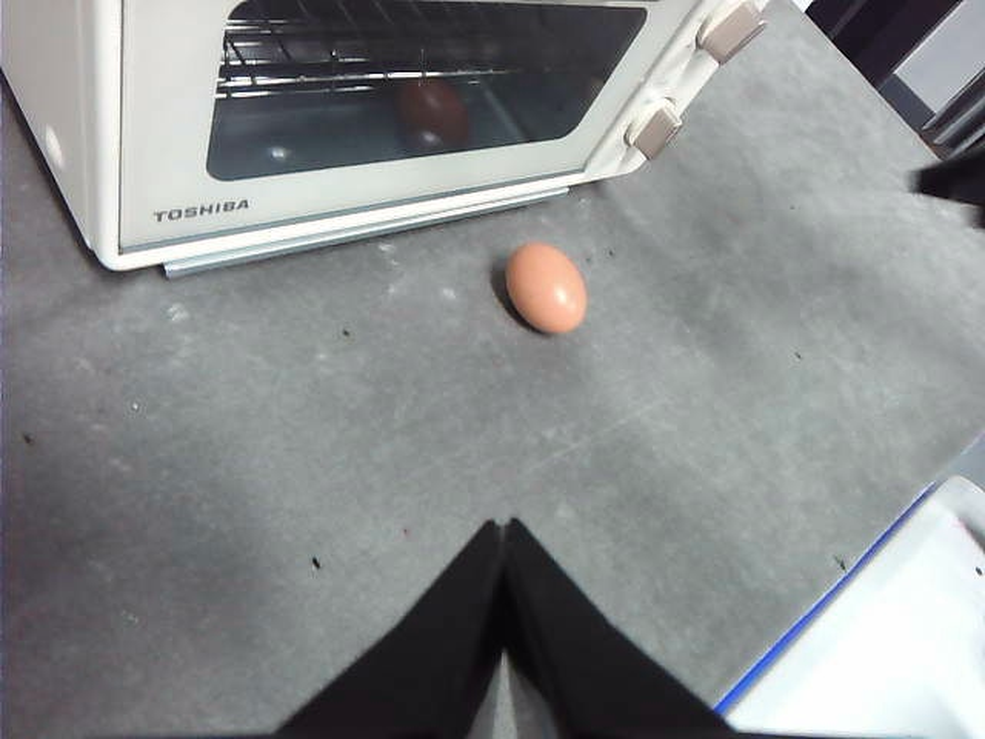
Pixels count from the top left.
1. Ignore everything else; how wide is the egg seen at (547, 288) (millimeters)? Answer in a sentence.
To fit around the egg seen at (547, 288), the fingers should spread 49 mm.
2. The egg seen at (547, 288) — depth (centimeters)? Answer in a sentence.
The egg seen at (547, 288) appears at a camera distance of 40.9 cm.
